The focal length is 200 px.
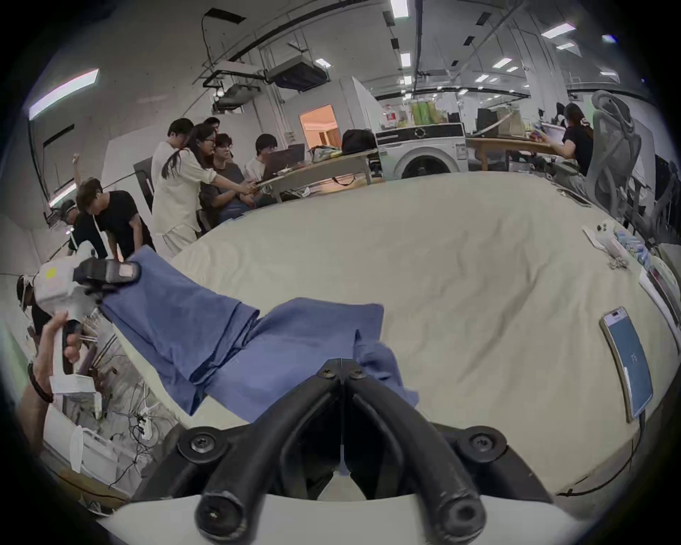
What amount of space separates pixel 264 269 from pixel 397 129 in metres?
1.202

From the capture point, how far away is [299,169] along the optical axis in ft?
4.063

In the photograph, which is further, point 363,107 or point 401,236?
point 363,107

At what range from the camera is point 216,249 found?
69.8cm

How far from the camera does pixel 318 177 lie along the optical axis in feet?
4.287

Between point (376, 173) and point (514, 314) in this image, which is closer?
point (514, 314)

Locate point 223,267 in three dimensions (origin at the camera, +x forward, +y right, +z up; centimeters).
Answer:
(52.3, -34.0, 1.7)

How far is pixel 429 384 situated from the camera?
0.155 metres

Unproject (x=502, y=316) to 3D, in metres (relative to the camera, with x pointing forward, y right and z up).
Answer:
(0.178, 0.185, -0.050)

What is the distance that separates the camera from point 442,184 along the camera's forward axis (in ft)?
2.281

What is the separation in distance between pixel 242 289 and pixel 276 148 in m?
1.894

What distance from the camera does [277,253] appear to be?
0.489 m

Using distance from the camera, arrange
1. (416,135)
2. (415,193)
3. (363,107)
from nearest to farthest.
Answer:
(415,193) → (416,135) → (363,107)

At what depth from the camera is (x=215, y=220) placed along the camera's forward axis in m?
1.518

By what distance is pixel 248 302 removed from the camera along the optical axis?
0.342 metres

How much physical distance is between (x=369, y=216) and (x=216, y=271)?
459 millimetres

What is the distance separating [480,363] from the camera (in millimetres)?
150

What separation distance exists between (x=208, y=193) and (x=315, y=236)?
1.424 m

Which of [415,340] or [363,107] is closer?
[415,340]

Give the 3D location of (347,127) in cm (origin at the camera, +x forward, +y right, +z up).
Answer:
(497.7, 19.6, 429.3)

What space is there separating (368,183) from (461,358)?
1.396m

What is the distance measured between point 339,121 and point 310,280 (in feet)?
20.954

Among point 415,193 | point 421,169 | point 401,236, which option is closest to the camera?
point 401,236
